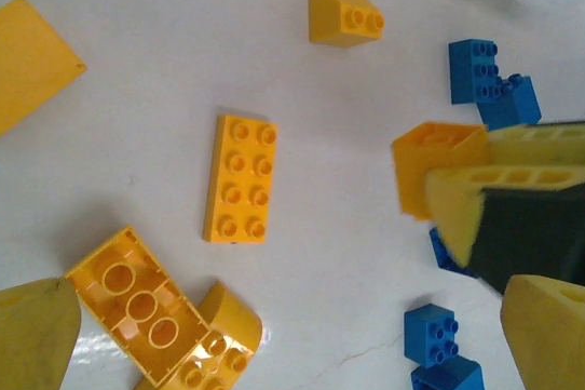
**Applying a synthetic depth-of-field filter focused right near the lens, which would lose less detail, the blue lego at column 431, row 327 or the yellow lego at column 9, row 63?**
the yellow lego

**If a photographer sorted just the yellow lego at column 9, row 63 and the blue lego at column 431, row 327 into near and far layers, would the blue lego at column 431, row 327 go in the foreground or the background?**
the background

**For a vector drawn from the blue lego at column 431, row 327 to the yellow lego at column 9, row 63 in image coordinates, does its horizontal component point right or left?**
left

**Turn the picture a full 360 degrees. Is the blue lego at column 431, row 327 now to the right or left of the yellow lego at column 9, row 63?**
right

